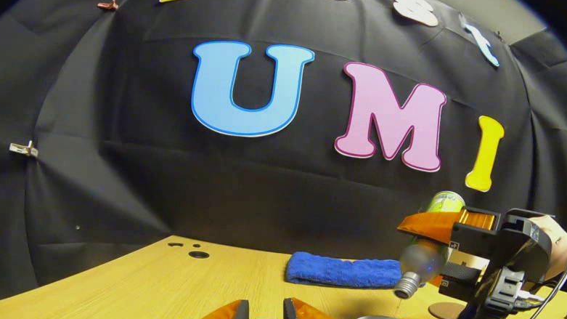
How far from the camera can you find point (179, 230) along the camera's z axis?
618 millimetres

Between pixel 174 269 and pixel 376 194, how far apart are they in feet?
1.844

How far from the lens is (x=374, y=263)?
0.539m

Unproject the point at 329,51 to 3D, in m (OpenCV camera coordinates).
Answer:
(0.142, -0.370, 0.622)

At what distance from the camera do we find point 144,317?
7.41 inches

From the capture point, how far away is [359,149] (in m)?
0.613

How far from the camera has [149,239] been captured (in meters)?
0.585

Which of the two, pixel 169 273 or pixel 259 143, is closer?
pixel 169 273

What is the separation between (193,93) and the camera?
581 mm

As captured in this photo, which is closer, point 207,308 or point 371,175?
point 207,308

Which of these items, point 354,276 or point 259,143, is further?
point 259,143

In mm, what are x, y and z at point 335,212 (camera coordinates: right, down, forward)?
(145, 163, 619)

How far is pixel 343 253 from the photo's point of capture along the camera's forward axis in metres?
0.622

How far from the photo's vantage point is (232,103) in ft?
1.934

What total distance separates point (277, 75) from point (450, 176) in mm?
635

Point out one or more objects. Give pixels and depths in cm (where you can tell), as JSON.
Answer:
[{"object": "tilted water bottle", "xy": [425, 254]}, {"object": "round coaster", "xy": [445, 309], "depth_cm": 26.6}, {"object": "blue towel", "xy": [343, 269], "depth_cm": 47.6}]

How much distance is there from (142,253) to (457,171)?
96.5cm

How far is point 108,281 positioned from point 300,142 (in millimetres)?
557
